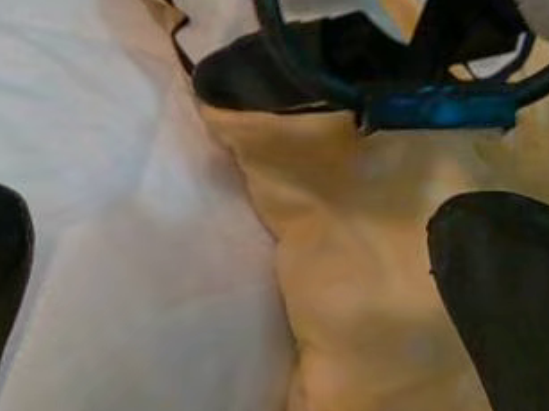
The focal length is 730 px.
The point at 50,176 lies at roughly 264mm from the camera.
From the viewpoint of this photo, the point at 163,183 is 277mm away.
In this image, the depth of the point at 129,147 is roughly 283mm.
